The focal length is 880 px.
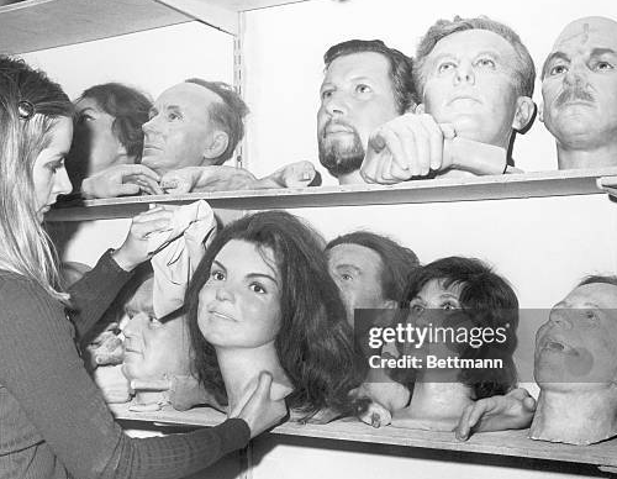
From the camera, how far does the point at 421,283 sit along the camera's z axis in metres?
1.62

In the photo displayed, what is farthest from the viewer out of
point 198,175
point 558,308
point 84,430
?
point 198,175

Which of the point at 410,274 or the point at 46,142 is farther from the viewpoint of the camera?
the point at 410,274

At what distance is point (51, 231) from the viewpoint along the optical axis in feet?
7.42

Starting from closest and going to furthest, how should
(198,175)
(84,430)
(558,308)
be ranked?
1. (84,430)
2. (558,308)
3. (198,175)

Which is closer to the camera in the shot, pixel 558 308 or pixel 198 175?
pixel 558 308

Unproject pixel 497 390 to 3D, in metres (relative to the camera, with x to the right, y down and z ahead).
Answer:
(0.33, 0.27, 1.56)

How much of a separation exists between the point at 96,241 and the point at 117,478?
1161mm

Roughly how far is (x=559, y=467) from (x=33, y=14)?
58.4 inches

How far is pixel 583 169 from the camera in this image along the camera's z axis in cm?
136

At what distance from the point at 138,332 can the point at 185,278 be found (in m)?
0.18

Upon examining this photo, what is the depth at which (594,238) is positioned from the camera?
5.26 ft

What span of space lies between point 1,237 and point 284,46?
0.94 m

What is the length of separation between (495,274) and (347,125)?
392 millimetres

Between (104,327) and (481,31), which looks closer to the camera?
(481,31)

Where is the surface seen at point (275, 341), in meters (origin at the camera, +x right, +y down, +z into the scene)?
(-0.06, 0.19, 1.67)

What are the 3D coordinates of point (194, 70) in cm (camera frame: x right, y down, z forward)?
(-27, -40, 209)

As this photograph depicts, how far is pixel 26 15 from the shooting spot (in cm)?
201

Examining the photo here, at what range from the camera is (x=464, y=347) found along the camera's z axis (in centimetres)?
156

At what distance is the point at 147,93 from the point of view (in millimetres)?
2158

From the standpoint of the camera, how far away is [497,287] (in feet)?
5.25

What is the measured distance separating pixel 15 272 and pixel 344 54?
2.75 ft

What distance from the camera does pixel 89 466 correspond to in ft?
3.70
